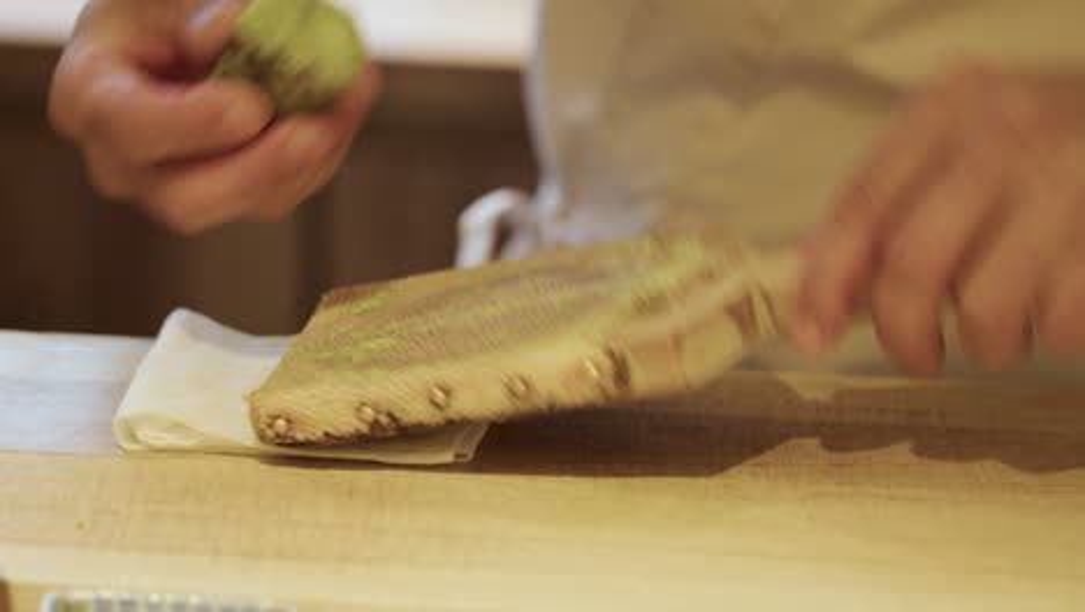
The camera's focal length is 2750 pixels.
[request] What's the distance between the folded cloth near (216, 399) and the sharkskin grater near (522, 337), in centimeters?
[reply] 10.0 cm
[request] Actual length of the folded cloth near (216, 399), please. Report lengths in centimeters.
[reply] 10.1 cm
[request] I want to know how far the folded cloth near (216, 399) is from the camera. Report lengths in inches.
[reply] 31.6 in
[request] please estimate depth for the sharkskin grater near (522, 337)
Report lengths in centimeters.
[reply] 76.2 cm
